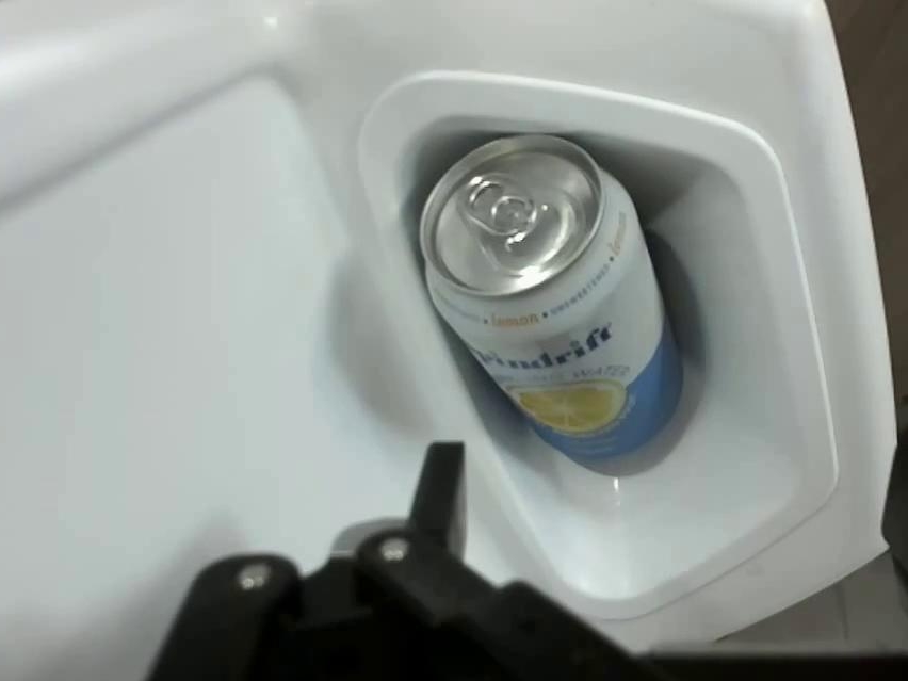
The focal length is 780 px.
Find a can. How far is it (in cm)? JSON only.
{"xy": [570, 330], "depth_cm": 24.1}
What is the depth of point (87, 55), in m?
0.168
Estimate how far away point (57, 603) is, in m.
0.163
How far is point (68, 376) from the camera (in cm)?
17.0
